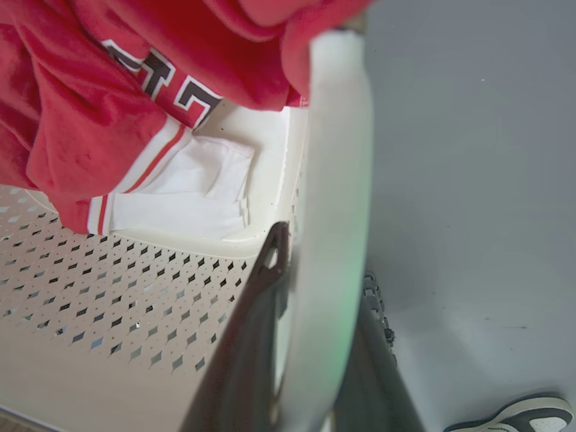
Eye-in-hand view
- If you stretched a string from the white cloth at (185, 192) straight to the spot at (210, 140), how long would it be, in mm?
= 49
- Which one's nearer, the spot at (96, 211) or the spot at (209, 158)?
= spot at (209, 158)
- Estimate how far the spot at (84, 23) lies from the spot at (32, 91) in the physical scene. Measure in mm.
= 59
- What is the depth value of the spot at (180, 135), in mm?
= 207
- Determine whether the spot at (156, 220) or the spot at (32, 91) is closer to the camera.
= spot at (32, 91)
- Let me check the distance from the spot at (180, 135) to the spot at (209, 158). Measure in mm.
= 25
- What's the range from the camera to the white cloth at (185, 192), in mm?
= 240
